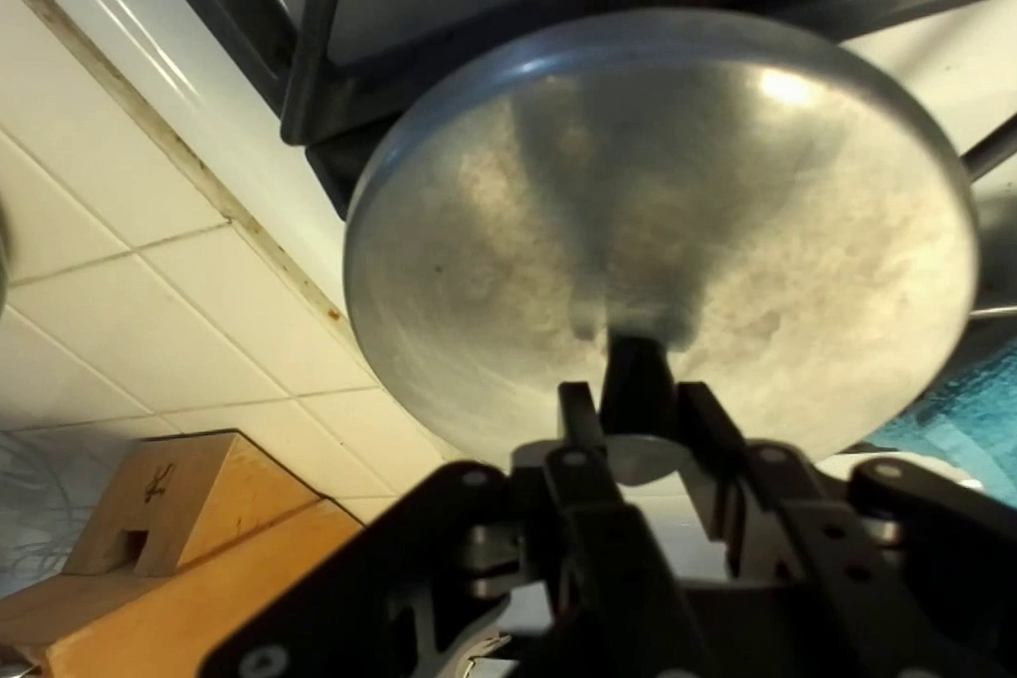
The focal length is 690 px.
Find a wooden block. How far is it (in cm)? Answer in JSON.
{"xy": [201, 488], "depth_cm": 39.1}
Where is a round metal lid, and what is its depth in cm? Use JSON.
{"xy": [669, 180], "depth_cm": 13.9}
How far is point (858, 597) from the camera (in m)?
0.08
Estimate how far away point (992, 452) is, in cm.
24.0
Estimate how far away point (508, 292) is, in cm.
16.7
